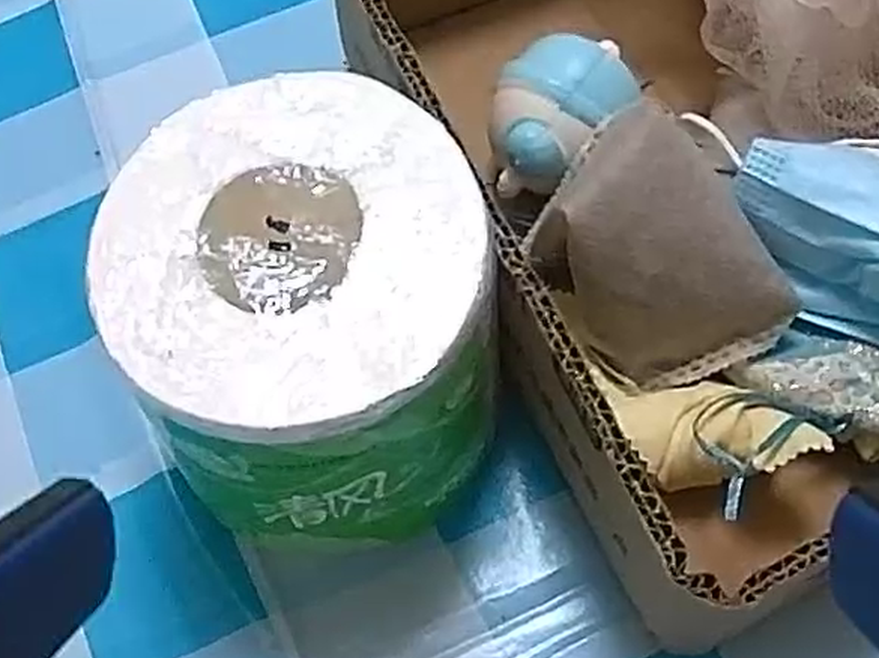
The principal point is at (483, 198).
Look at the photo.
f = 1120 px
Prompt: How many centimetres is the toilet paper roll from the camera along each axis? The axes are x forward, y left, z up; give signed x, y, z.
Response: [25.0, 4.1, -1.4]

